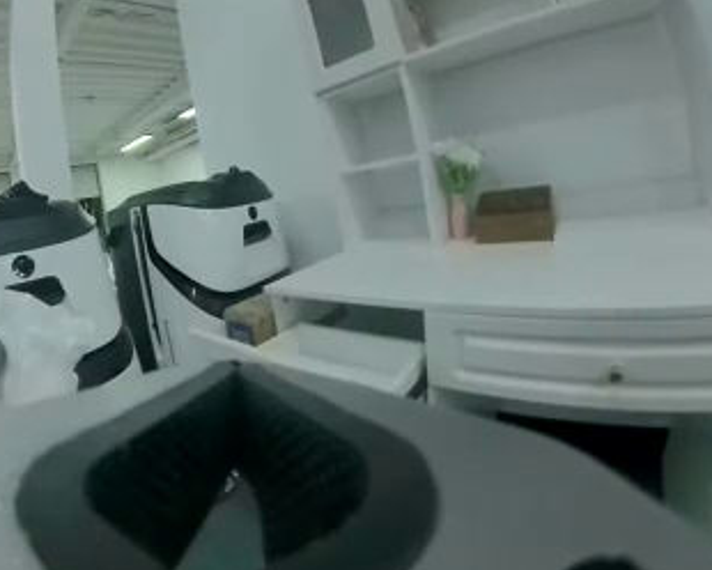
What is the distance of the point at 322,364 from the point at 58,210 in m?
0.775

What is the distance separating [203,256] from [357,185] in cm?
55.7

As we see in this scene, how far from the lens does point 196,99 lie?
1.563 m

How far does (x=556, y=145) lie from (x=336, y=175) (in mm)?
648

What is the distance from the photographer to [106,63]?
2085 millimetres

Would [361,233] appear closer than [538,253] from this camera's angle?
No

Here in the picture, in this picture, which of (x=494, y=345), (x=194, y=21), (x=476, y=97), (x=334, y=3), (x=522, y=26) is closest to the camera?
(x=494, y=345)

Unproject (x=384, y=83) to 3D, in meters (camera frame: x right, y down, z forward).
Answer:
(0.111, -0.577, 0.928)

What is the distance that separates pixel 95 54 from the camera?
187.9cm

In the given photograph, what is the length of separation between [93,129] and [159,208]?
11.528ft

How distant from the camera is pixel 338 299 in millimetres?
728

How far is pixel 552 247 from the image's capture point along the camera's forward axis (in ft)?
2.578

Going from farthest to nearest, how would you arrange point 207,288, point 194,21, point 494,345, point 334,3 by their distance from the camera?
1. point 194,21
2. point 207,288
3. point 334,3
4. point 494,345

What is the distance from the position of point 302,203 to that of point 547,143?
3.061ft

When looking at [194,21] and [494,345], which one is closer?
[494,345]

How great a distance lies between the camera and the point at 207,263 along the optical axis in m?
1.059

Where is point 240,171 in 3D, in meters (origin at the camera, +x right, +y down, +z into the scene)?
(-0.407, -0.402, 1.146)

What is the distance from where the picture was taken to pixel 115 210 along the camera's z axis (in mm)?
1101

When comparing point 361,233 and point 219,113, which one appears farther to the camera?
point 219,113

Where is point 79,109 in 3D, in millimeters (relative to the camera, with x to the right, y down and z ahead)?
(-3061, -1891, 2726)

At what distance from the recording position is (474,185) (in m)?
1.043

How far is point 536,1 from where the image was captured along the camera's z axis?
763mm

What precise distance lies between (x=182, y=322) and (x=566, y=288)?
41.71 inches
